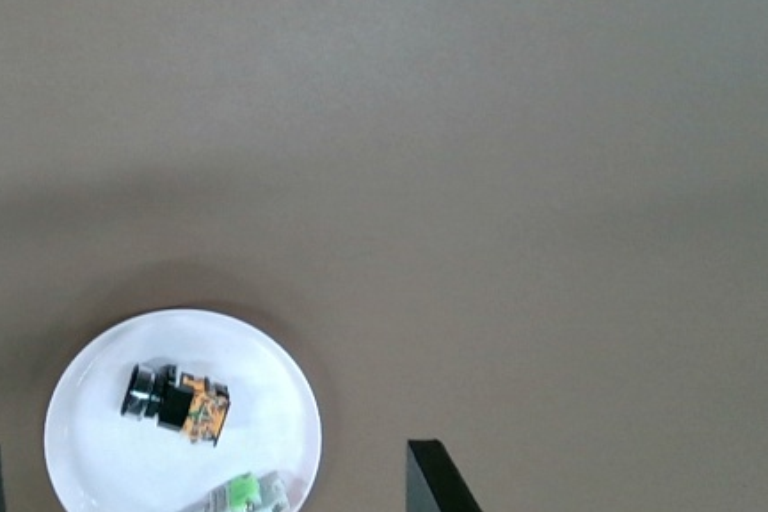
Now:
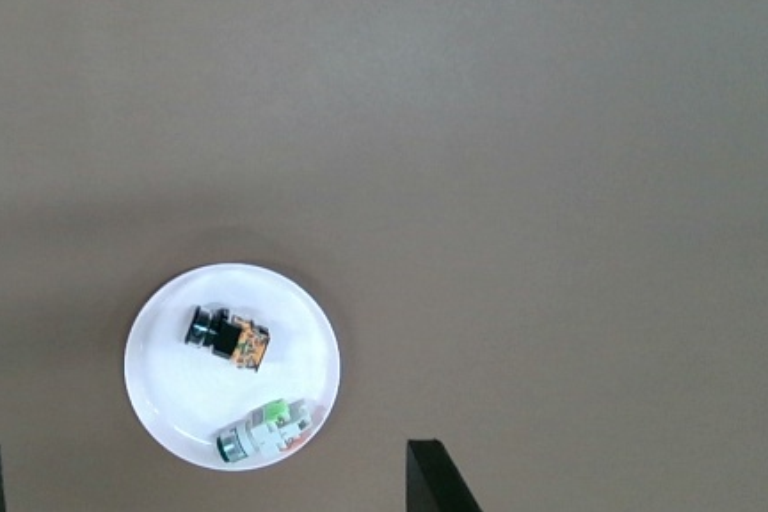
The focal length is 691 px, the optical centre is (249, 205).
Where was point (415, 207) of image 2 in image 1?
[405, 223]
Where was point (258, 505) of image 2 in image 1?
out of view
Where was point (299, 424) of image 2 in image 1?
[273, 508]
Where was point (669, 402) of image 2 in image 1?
[720, 444]
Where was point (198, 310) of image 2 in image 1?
[136, 369]
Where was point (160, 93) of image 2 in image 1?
[72, 92]
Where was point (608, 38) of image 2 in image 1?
[636, 1]
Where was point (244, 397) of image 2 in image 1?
[202, 473]
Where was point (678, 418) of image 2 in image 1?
[731, 462]
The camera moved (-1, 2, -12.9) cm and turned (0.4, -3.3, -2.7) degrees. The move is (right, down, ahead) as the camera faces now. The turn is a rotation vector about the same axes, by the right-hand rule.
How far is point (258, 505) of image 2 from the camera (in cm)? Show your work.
Same point in image 1: out of view, so can't triangulate
Estimated depth: about 61.9 cm
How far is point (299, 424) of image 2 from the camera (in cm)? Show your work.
Same point in image 1: (273, 508)
Lens distortion: small
Without the rotation = (273, 508) rotated by (-0.4, 3.3, 2.7) degrees = (299, 516)
Parallax in y = 516 - 424 = 92 px
Pixels from centre = 516 - 205 = 311 px
Depth = (focal length * move down - pixels from centre * move ahead) / parallax = (691 * 2 - 311 * (-12.9)) / 92 = (1382 - (-4011.9)) / 92 = 5393.9 / 92 = 58.6 cm
